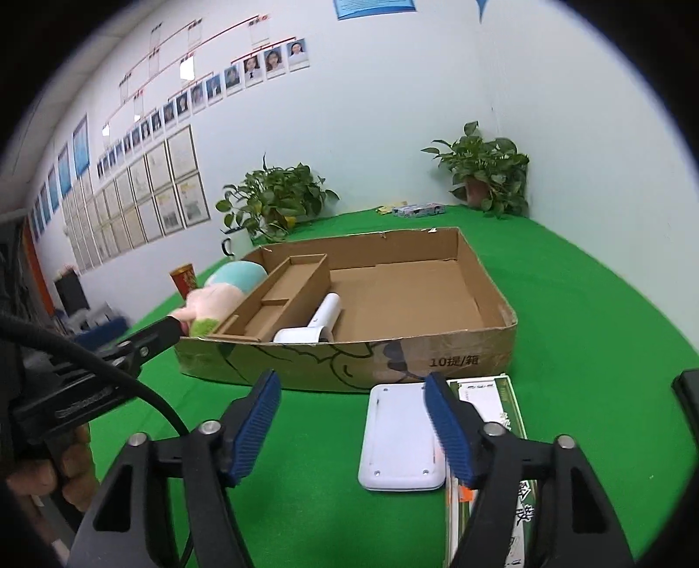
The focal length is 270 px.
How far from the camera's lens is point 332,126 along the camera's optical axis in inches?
41.18

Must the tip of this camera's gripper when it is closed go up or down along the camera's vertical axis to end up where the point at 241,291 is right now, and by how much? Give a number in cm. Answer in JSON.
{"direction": "up", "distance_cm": 5.2}

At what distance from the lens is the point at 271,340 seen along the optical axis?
292 millimetres

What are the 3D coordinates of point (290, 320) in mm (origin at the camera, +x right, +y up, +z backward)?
(-79, -25, -337)

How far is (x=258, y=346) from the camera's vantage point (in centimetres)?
26.6

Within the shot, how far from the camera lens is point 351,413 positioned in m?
0.251

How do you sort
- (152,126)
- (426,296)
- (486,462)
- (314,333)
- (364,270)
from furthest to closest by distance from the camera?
(152,126)
(364,270)
(426,296)
(314,333)
(486,462)

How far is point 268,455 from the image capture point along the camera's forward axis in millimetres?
215

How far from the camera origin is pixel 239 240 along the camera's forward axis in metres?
0.810

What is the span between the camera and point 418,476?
15.7cm

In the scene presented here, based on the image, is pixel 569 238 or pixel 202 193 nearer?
pixel 569 238

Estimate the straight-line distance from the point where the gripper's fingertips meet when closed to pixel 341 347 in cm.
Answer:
11.6

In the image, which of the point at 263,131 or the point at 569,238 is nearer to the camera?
the point at 569,238

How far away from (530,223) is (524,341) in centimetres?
67.9

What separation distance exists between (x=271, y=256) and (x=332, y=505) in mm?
538

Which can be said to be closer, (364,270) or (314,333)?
(314,333)

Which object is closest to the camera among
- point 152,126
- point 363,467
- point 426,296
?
point 363,467

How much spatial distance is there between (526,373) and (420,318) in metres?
0.167

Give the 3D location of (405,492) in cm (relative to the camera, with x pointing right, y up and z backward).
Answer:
(4.1, -14.8, -16.8)

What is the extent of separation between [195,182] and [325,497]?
1635 millimetres

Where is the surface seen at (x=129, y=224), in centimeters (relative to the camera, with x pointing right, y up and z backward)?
(-168.1, 58.2, -144.3)

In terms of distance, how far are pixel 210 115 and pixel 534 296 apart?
162.0 centimetres

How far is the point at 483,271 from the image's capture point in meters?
0.311

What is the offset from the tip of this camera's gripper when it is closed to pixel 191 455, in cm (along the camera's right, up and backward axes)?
(-4.8, -0.8, 7.1)

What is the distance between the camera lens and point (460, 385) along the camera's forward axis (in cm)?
21.0

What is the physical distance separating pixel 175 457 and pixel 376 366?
0.205 metres

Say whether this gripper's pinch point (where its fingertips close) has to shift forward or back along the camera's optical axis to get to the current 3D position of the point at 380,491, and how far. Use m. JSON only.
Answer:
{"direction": "forward", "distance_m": 0.043}
